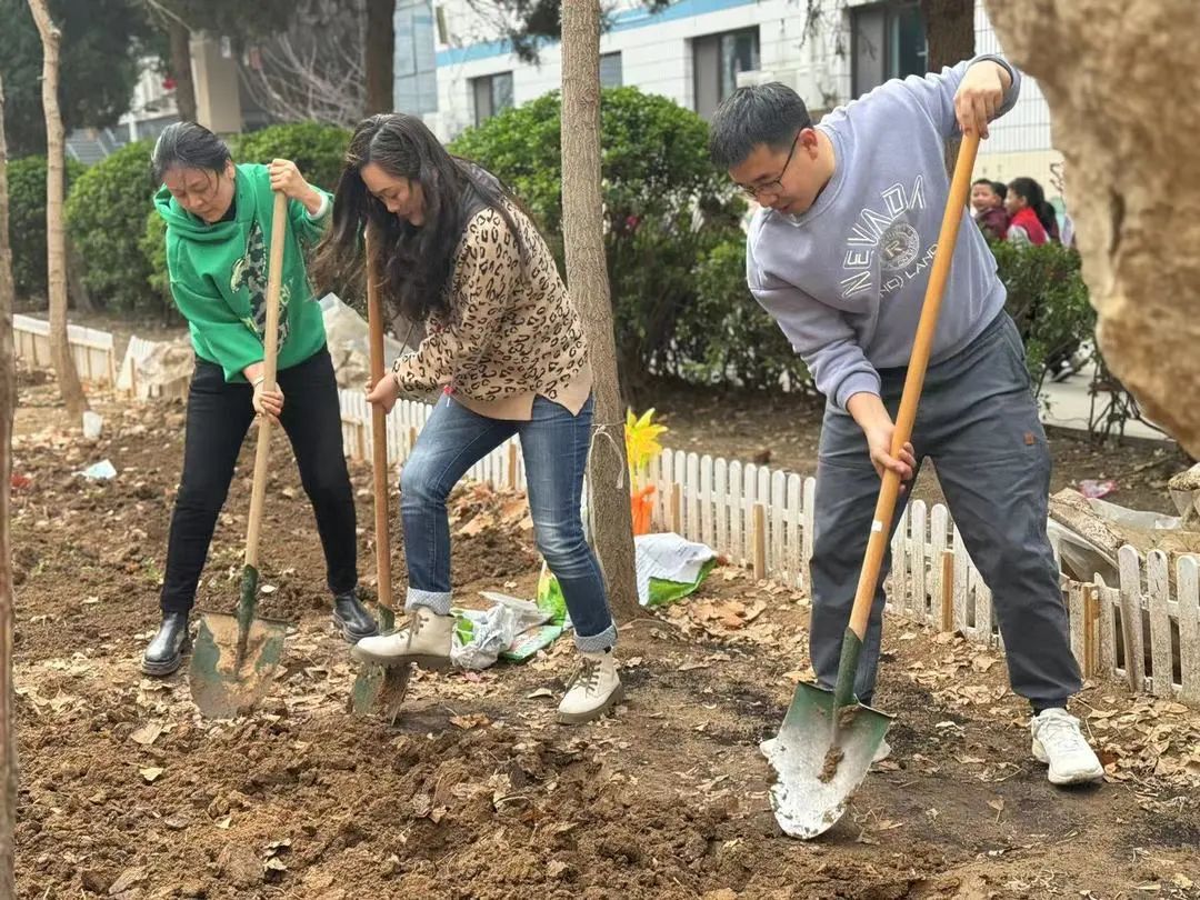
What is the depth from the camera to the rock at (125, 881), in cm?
303.1
